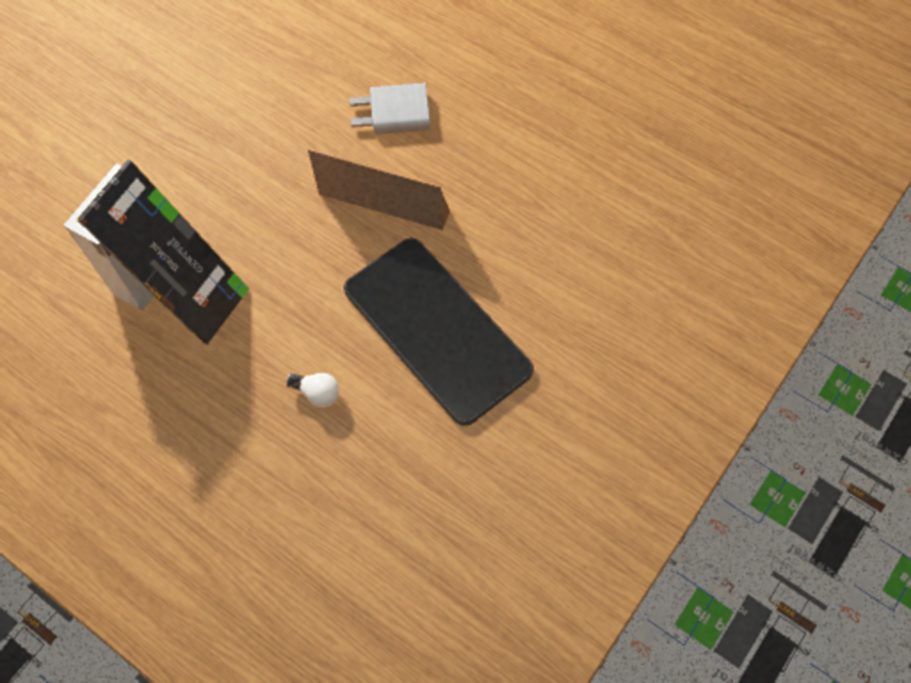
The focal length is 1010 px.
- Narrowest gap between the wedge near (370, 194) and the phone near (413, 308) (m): 0.017 m
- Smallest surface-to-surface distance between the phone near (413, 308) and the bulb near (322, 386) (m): 0.051 m
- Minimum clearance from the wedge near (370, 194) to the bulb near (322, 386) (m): 0.153 m
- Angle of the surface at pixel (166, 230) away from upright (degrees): 29 degrees
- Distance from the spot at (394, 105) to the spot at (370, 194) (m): 0.095 m
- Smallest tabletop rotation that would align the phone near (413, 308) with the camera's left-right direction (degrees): 51 degrees
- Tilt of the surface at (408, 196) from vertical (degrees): 0 degrees
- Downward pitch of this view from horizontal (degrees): 66 degrees
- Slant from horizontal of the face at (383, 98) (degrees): 0 degrees
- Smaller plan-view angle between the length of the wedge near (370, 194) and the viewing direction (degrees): 69 degrees
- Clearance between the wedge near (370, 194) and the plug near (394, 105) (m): 0.049 m
